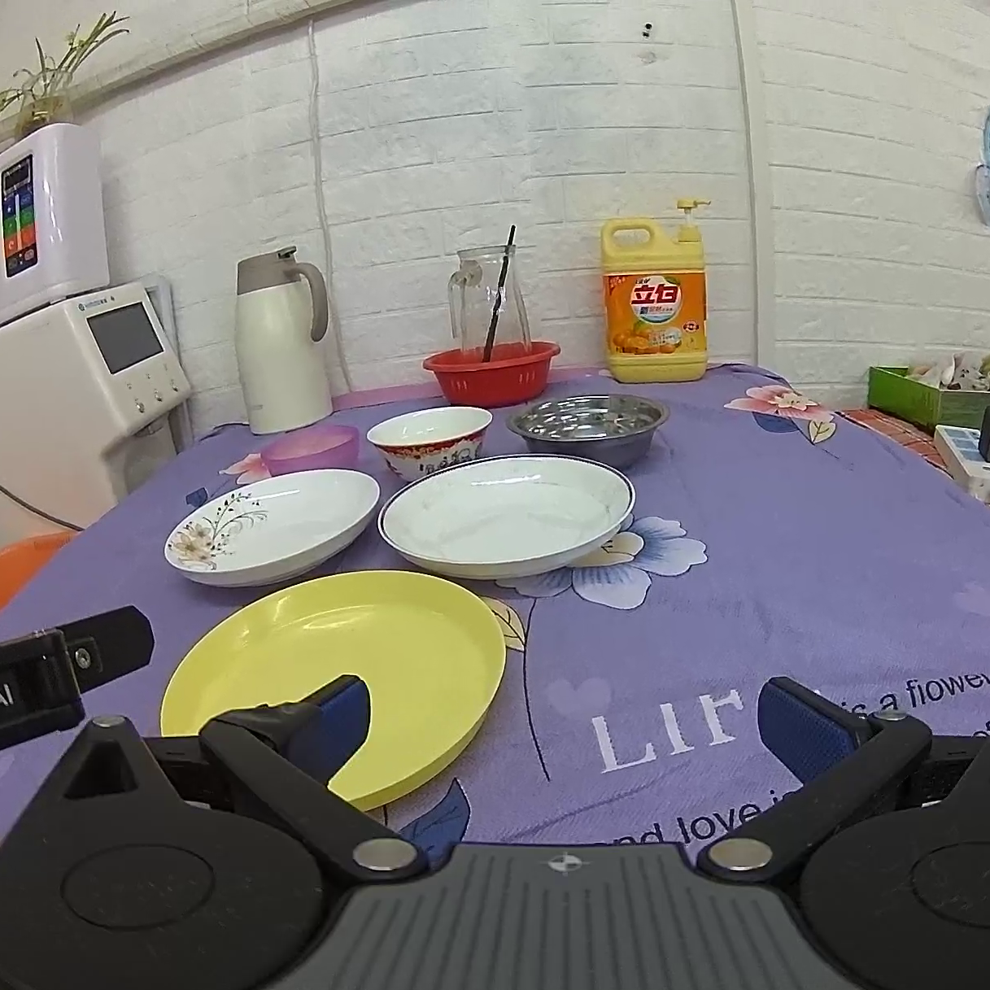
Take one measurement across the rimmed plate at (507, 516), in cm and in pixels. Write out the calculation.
Physical span ~ 17.1 cm
Edge pixels: (380, 531), (633, 503)
Apparent span = sqrt((633 - 380)**2 + (531 - 503)**2) = 255 px
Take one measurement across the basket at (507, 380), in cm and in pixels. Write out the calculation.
Physical span ~ 14.6 cm
Edge pixels: (438, 382), (549, 370)
Apparent span = sqrt((549 - 438)**2 + (382 - 370)**2) = 112 px
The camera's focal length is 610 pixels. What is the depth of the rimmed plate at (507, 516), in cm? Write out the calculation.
Depth = focal length * physical span / apparent span = 610 * 17.1 / 255 = 40.9 cm
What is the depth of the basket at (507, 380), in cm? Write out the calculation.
Depth = focal length * physical span / apparent span = 610 * 14.6 / 112 = 79.5 cm
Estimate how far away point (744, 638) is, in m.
0.30
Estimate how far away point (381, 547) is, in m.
0.43
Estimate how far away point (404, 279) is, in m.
0.85
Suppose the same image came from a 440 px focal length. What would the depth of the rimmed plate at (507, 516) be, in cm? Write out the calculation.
Depth = focal length * physical span / apparent span = 440 * 17.1 / 255 = 29.5 cm
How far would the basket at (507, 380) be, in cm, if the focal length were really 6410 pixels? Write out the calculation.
Depth = focal length * physical span / apparent span = 6410 * 14.6 / 112 = 835.6 cm
